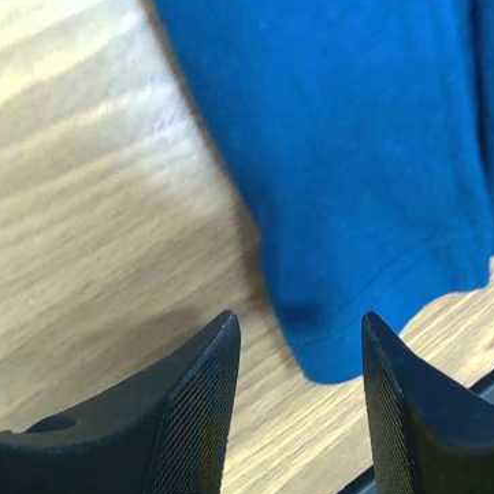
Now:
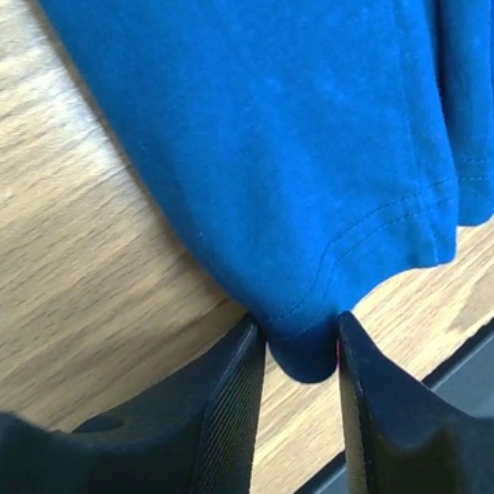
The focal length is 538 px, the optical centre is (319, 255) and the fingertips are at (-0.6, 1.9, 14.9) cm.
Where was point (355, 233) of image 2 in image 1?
[405, 259]
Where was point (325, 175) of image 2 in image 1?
[381, 213]
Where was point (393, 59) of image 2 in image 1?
[439, 123]
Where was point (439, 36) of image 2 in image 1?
[480, 103]
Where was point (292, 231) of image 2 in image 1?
[336, 253]
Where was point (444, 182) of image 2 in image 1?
[479, 220]
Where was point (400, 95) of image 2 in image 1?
[443, 150]
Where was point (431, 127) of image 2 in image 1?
[470, 176]
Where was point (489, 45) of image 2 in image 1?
out of view
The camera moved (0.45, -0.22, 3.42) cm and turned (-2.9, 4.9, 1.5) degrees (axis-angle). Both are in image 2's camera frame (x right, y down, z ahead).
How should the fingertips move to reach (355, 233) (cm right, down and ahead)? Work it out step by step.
Match in image 1: (405, 259)
Lens distortion: small
Corrected for the turn = (405, 259) rotated by (2.9, -4.9, -1.5) degrees = (358, 230)
Parallax in x = 358 - 355 = 3 px, too small to triangulate
Estimated depth: about 15.0 cm
Right of the camera = (x - centre x) * depth / focal length = (355 - 319) * 15.0 / 538 = 1.0 cm
Down from the camera = (y - centre y) * depth / focal length = (233 - 255) * 15.0 / 538 = -0.6 cm
From the fingertips = (right, down, depth) - fingertips = (1.0, -0.6, 15.0) - (-0.6, 1.9, 14.9) = (1.6, -2.5, 0.1) cm
Between the fingers? no
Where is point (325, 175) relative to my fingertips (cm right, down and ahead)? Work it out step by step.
Match in image 1: (381, 213)
Lens distortion: too large to triangulate
Estimated depth: about 13.7 cm
Right of the camera = (x - centre x) * depth / focal length = (325 - 319) * 13.7 / 538 = 0.2 cm
Down from the camera = (y - centre y) * depth / focal length = (175 - 255) * 13.7 / 538 = -2.0 cm
From the fingertips = (right, down, depth) - fingertips = (0.2, -2.0, 13.7) - (-0.6, 1.9, 14.9) = (0.8, -3.9, -1.2) cm
Between the fingers? no
